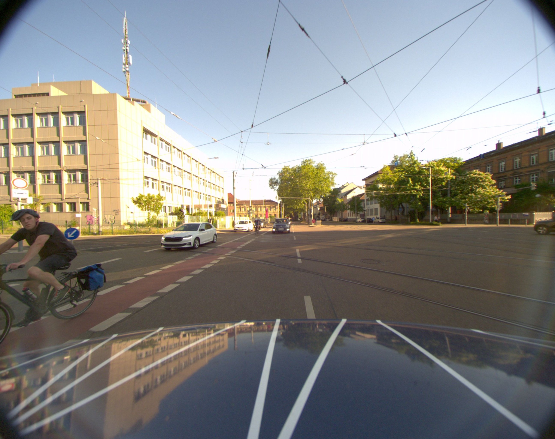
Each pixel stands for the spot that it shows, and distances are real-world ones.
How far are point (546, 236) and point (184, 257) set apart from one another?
2235cm

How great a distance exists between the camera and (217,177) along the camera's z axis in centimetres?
7573

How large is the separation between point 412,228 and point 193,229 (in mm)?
23653

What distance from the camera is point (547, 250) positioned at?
8405mm

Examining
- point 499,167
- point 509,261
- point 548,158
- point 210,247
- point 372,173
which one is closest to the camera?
point 509,261

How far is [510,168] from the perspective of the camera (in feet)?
136

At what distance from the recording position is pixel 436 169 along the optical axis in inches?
1357

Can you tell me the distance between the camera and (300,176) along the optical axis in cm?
5074

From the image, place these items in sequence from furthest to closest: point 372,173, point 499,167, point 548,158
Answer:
point 372,173 > point 499,167 > point 548,158

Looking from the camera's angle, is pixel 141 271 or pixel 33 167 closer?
pixel 141 271

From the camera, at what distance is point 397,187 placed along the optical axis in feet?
123

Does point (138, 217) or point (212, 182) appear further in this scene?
point (212, 182)

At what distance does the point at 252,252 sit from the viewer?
32.2 feet

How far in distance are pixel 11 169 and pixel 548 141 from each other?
93200 mm

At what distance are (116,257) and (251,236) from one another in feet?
33.9

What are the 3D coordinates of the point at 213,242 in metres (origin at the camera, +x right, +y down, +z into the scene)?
(-4.25, 1.33, 12.66)

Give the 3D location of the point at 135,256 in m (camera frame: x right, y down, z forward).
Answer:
(-6.69, 1.63, 9.11)

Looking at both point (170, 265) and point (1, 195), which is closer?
point (170, 265)

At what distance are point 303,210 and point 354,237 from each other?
155 feet

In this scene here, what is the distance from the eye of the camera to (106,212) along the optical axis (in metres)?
31.4

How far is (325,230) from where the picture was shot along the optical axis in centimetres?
2173

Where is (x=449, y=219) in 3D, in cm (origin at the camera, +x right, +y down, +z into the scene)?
(3118, -34, 3561)

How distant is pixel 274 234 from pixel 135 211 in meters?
28.7
